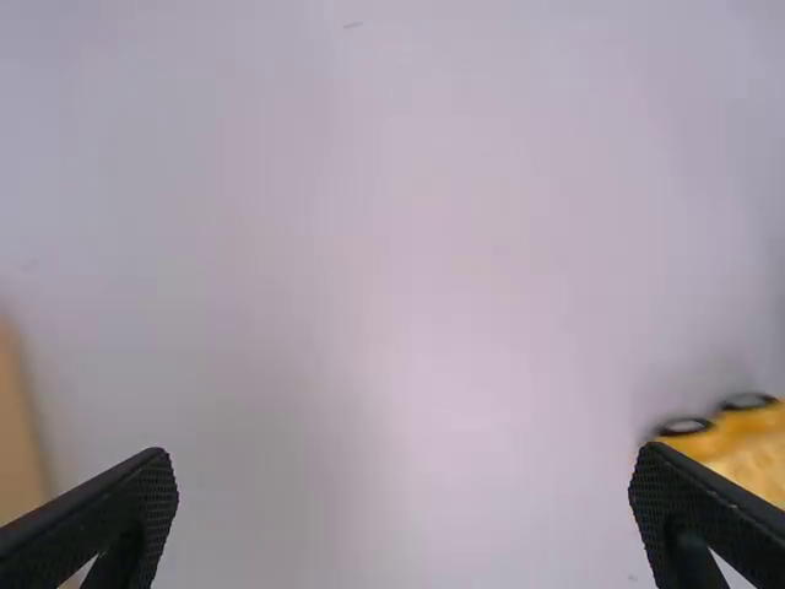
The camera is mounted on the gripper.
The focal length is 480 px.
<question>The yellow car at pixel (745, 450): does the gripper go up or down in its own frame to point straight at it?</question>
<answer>Down</answer>
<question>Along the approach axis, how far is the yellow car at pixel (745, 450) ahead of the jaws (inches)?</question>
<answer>4.7 in</answer>
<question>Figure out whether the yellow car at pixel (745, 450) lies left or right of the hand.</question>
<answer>Right</answer>
